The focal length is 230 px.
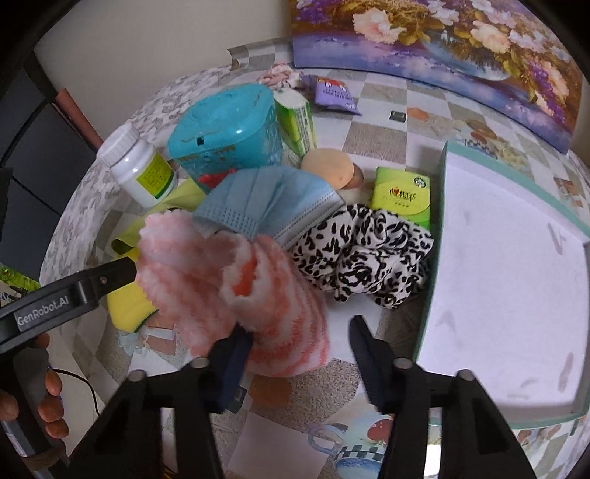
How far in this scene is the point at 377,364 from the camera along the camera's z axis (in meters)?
0.075

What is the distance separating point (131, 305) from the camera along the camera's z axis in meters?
0.154

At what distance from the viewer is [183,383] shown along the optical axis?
0.201ft

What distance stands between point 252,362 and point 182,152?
0.146 meters

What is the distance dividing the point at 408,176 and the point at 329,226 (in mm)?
99

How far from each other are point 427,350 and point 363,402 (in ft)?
0.189

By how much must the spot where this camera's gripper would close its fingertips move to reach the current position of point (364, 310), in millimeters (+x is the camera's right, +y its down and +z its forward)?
(45, -1, 23)

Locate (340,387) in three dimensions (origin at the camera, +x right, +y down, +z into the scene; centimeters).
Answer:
(2.9, 8.8, 13.6)

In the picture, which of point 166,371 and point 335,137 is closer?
point 166,371

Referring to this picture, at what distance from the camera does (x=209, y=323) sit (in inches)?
5.29

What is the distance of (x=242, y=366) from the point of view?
3.46 inches

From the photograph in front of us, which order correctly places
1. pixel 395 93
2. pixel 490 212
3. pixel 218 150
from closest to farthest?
1. pixel 218 150
2. pixel 490 212
3. pixel 395 93

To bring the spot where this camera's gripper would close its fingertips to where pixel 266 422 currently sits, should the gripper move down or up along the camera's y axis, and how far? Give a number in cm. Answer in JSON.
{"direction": "down", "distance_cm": 8.2}

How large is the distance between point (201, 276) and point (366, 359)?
0.109 metres

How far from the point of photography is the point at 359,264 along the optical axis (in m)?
0.115

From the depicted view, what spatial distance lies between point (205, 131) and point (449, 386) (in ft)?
0.631

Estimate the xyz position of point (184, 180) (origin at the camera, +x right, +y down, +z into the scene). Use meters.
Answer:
(-0.137, -0.096, 0.236)

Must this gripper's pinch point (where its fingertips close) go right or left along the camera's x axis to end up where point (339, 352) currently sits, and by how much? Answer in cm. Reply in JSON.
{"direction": "right", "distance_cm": 2.7}

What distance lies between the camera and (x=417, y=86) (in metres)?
0.246

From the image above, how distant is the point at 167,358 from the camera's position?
161 mm

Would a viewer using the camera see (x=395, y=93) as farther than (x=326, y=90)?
Yes

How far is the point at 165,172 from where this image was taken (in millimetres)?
206

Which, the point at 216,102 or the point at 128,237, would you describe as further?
the point at 128,237

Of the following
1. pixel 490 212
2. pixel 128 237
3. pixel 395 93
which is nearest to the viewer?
pixel 490 212

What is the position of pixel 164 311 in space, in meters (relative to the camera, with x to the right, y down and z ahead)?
(-0.090, 0.035, 0.130)

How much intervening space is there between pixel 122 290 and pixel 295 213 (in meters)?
0.163

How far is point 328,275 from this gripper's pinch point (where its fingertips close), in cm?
3.2
